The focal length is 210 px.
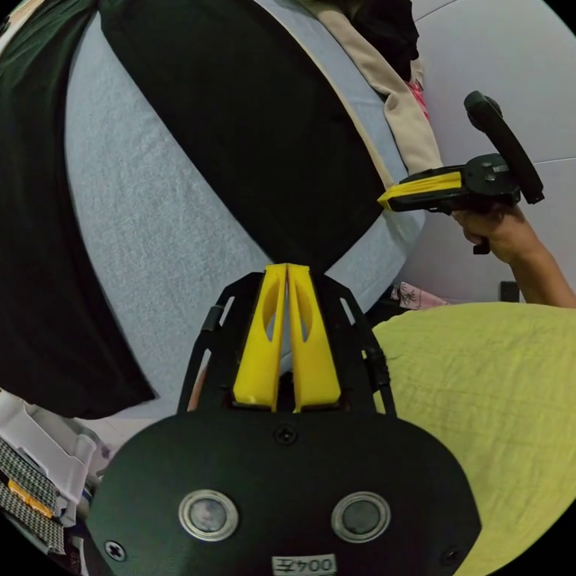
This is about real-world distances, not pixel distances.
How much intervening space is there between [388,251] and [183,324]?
385 mm

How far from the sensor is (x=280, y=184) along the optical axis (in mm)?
265

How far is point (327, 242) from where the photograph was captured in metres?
0.316

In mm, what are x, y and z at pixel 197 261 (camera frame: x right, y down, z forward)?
(-108, -30, 234)

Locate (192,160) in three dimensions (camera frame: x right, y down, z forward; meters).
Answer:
(-0.118, -0.154, 0.212)

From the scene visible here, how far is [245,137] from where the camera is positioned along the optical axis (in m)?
0.230

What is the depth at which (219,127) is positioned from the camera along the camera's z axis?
213 mm

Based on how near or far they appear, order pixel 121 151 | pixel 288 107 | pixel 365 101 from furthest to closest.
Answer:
1. pixel 365 101
2. pixel 288 107
3. pixel 121 151

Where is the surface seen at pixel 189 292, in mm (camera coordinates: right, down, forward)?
(-116, 6, 234)

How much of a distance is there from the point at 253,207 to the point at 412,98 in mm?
540

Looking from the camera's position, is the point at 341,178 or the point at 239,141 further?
the point at 341,178

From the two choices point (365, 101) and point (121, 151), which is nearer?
point (121, 151)

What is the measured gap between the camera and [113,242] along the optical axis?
0.186m

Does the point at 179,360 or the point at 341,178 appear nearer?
the point at 179,360

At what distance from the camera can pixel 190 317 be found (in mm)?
237

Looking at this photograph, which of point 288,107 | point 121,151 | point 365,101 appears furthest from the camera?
point 365,101

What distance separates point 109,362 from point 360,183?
1.509 feet

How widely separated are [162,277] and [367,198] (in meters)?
0.351

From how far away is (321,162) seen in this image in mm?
289

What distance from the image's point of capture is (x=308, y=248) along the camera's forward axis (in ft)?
0.984

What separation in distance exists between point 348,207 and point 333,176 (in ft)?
0.186

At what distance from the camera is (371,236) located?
364 mm

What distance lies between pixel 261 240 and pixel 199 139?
157mm
